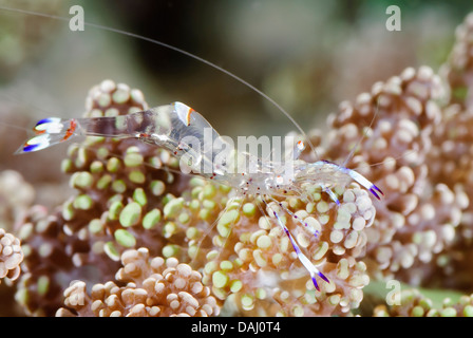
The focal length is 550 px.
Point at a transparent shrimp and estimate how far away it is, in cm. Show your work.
Pixel: (204, 160)
Endpoints: (39, 121), (378, 198)
Apparent size = √((378 − 39)² + (198 − 121)²) = 348 px
Real size ≈ 2.8 cm
Distance = focal length × real size / apparent size = 550 × 2.8 / 348 = 4.4 cm
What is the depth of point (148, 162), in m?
0.04
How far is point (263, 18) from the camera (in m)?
0.05
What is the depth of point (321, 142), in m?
0.05
